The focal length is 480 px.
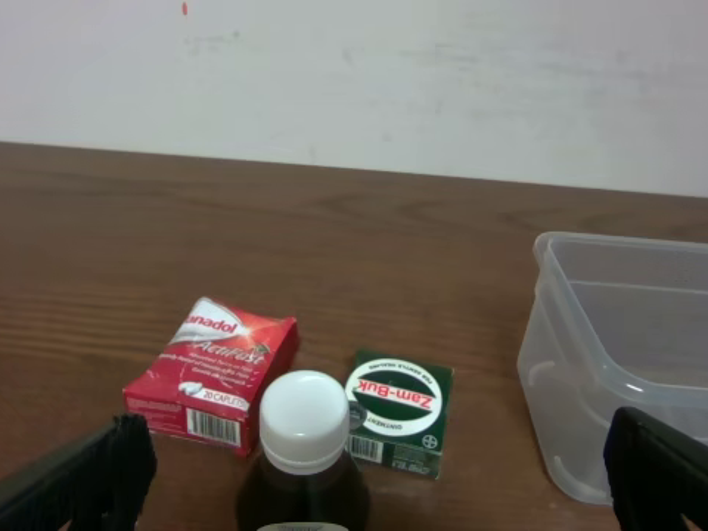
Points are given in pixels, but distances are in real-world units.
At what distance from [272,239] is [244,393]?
0.222m

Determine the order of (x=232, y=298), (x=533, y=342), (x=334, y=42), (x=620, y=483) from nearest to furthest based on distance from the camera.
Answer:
(x=620, y=483)
(x=533, y=342)
(x=232, y=298)
(x=334, y=42)

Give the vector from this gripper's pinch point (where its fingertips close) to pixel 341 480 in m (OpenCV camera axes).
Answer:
(-0.006, 0.044, 0.079)

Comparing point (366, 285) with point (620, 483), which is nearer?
point (620, 483)

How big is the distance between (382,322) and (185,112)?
15.06 inches

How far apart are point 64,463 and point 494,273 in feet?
1.320

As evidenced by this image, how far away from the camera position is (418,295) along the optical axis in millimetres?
399

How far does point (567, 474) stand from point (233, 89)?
1.679ft

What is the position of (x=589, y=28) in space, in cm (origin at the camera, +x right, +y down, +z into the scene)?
(25.5, -25.7, 50.8)

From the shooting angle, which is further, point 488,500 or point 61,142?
point 61,142

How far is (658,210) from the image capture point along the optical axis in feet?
1.879

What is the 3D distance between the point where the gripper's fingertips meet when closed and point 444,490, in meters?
0.189

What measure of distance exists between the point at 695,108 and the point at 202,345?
0.605m

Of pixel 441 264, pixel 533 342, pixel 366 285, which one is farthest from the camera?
pixel 441 264

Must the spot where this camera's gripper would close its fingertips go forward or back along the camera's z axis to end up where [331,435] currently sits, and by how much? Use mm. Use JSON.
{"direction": "forward", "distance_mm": 61}

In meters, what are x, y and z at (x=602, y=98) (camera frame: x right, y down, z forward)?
(0.290, -0.195, 0.547)

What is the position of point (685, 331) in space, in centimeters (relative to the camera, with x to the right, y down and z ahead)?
(23.1, 4.6, 32.4)

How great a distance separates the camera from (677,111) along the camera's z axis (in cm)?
55.1

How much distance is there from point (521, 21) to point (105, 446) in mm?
564

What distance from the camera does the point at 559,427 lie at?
0.266 m

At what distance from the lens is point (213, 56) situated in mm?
543

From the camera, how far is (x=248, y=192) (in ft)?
1.772

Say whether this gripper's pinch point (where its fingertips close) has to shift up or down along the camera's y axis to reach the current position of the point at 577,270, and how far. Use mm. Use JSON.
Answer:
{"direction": "up", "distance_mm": 31}

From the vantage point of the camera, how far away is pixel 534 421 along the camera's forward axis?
0.298 meters

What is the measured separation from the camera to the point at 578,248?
0.289m

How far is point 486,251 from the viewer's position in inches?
18.33
